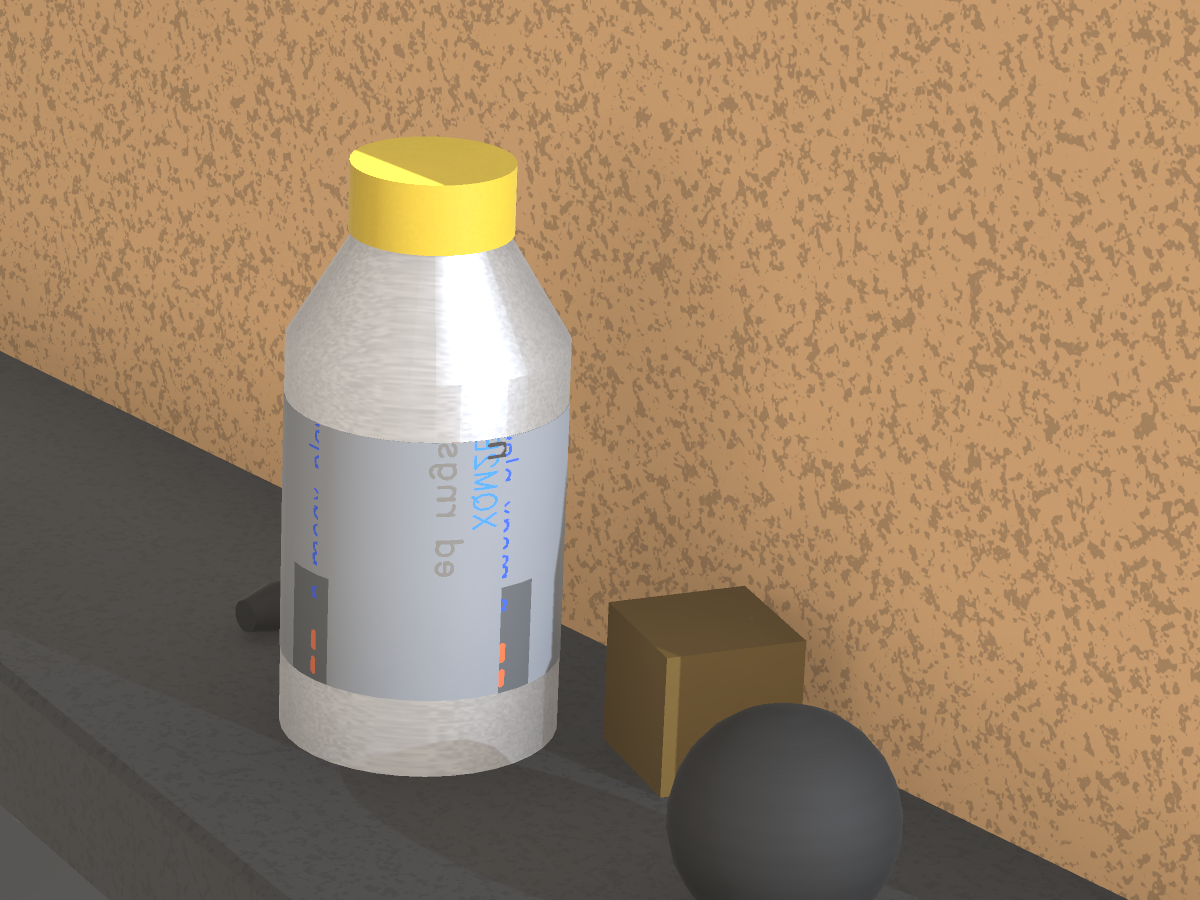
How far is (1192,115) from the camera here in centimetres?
73.8

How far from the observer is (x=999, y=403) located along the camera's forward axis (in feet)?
2.579

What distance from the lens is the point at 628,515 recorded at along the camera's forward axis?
0.870 meters

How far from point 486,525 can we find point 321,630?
0.037m

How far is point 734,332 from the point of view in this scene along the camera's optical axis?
32.89 inches

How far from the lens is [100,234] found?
98.9cm

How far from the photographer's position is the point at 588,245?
0.863 metres

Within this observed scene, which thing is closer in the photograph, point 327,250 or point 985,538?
point 985,538

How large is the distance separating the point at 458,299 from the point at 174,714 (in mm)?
103

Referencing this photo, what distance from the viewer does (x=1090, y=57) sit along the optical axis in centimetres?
75.3

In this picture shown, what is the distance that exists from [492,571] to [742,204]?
0.082 meters

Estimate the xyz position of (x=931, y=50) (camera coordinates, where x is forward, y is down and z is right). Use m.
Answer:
(0.781, -0.069, 0.057)

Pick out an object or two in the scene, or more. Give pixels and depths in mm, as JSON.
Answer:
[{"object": "cube", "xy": [691, 672], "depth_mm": 812}]

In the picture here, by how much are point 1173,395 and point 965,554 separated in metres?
0.062

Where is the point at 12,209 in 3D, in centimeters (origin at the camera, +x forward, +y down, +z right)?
(101.4, -5.4, -13.1)

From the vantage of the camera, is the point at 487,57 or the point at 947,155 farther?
the point at 487,57

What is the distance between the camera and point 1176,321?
29.54 inches

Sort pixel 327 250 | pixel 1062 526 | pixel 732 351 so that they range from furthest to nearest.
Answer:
1. pixel 327 250
2. pixel 732 351
3. pixel 1062 526
